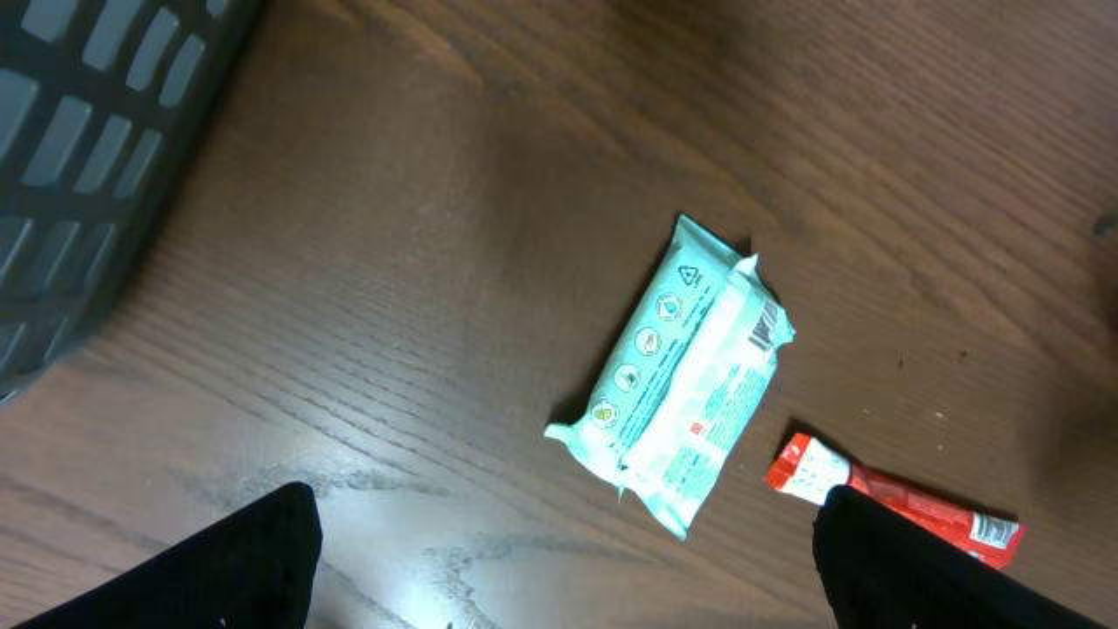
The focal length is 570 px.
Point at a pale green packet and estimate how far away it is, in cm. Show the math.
Position in the image: (654, 435)
Opposite edges: (615, 484), (757, 258)
Apparent span = √((757 − 615)² + (484 − 258)²) = 267 px
Real span ≈ 12.9 cm
Distance = focal length × real span ÷ apparent span = 570 × 12.9 ÷ 267 = 27.5 cm
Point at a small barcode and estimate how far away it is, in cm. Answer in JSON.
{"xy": [991, 532], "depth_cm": 30.4}
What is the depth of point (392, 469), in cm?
26.8
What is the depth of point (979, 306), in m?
0.307
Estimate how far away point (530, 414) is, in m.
0.276
